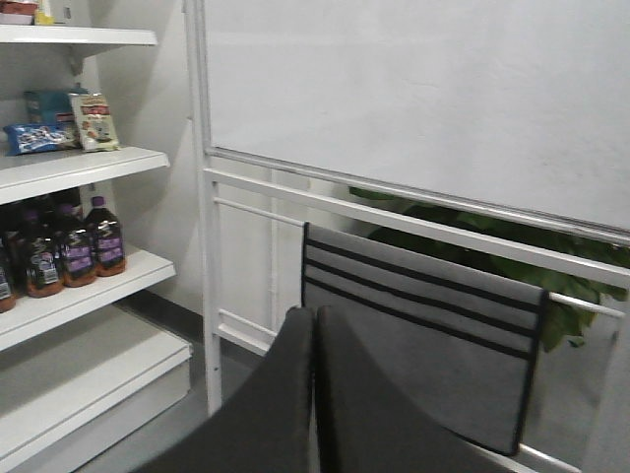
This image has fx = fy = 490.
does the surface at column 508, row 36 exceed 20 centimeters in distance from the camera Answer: Yes.
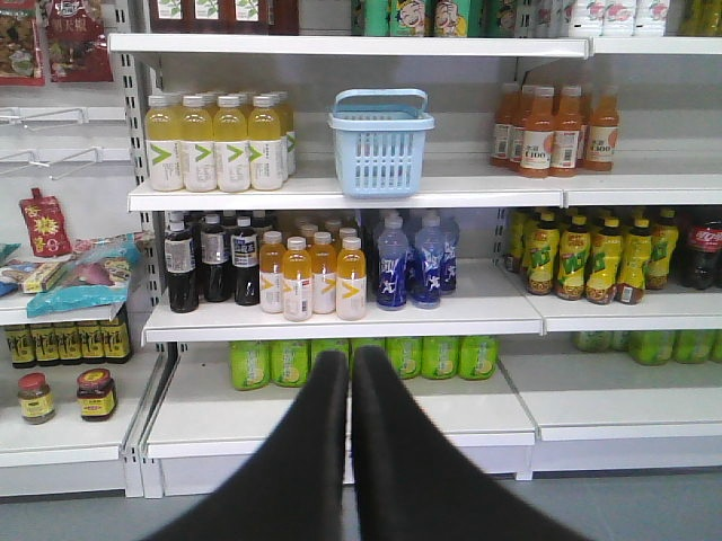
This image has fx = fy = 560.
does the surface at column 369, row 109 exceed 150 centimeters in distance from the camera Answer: No.
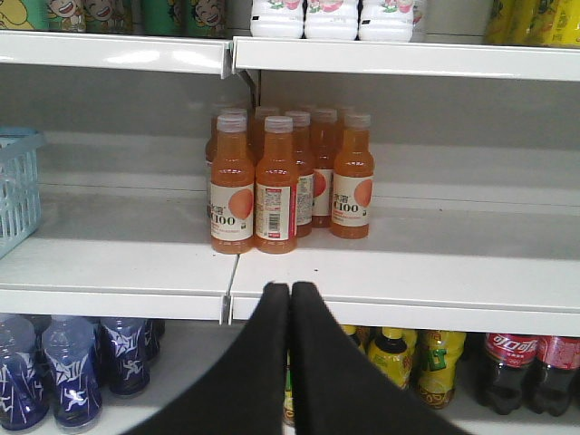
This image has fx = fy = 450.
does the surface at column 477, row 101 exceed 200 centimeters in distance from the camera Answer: No.
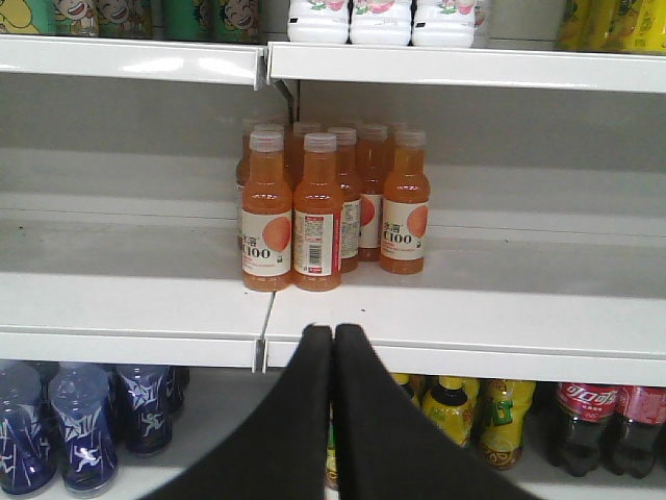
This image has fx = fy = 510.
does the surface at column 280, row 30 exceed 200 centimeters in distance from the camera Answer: No.
